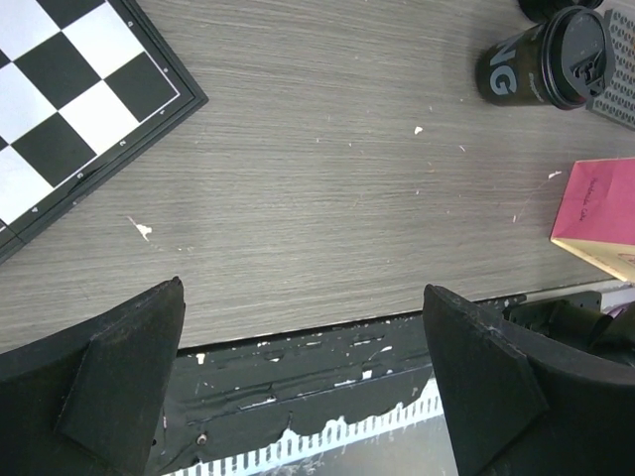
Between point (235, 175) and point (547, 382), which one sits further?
point (235, 175)

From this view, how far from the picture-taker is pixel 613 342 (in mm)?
476

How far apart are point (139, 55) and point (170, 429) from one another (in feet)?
0.956

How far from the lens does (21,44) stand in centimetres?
25.8

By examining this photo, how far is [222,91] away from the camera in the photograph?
0.340 meters

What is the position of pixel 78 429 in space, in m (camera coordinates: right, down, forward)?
(-0.046, 0.037, 0.081)

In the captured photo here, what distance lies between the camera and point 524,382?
8.1cm

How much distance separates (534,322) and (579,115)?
0.276 meters

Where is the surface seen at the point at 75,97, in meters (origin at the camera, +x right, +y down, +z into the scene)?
(-0.157, -0.091, 0.275)

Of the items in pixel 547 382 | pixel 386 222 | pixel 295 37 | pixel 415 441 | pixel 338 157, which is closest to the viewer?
pixel 547 382

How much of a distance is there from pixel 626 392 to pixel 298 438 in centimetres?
40.4

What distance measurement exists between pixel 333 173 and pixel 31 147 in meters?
0.237

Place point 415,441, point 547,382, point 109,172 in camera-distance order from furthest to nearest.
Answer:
point 415,441, point 109,172, point 547,382

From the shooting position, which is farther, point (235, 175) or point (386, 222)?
point (386, 222)

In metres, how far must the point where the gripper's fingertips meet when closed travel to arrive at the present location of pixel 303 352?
0.274

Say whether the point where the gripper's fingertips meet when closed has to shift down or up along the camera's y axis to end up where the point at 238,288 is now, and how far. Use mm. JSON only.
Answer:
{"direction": "down", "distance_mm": 24}

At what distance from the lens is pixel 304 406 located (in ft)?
1.353

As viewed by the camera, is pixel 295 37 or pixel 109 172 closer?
pixel 109 172

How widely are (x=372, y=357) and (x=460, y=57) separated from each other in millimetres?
329

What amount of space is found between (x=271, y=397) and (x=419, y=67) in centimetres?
35.0

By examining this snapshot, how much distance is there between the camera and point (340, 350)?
0.428 meters

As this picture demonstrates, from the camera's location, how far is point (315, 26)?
1.213ft

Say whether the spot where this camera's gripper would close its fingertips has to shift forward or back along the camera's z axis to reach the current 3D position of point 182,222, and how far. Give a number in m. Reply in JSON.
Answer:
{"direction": "forward", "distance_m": 0.190}

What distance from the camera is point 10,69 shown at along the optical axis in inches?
10.09

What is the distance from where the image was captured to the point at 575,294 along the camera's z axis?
1.978 feet

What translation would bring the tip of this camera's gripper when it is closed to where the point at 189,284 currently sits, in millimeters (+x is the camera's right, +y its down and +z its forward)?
(-100, 19, 198)

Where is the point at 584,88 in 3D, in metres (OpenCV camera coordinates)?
(0.242, -0.135, 0.389)
